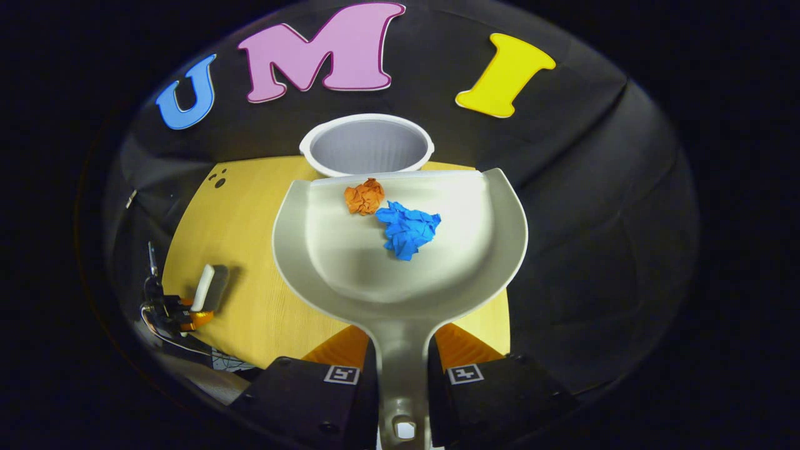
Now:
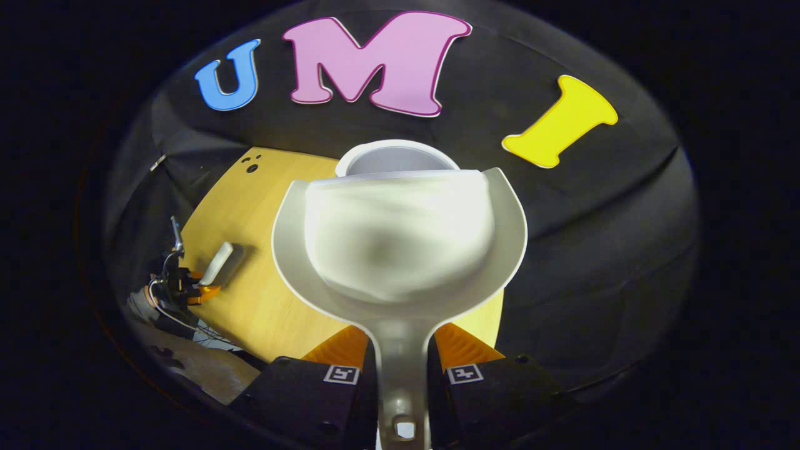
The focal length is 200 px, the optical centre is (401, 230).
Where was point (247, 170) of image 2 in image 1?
[215, 185]
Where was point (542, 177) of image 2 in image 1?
[503, 128]
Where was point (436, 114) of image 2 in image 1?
[387, 85]
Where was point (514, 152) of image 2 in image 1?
[469, 107]
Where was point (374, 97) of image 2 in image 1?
[326, 82]
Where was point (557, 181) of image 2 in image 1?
[519, 130]
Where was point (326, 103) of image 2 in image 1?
[282, 97]
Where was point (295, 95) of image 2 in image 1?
[251, 96]
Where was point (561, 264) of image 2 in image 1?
[549, 211]
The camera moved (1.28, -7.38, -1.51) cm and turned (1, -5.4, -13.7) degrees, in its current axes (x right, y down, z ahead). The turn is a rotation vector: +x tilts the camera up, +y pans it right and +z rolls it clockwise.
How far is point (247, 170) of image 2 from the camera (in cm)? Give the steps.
In image 1: (215, 185)
Lens distortion: too large to triangulate
Estimated depth ≈ 59.7 cm
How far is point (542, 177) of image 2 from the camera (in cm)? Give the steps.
In image 1: (503, 128)
Lens distortion: too large to triangulate
Estimated depth ≈ 43.4 cm
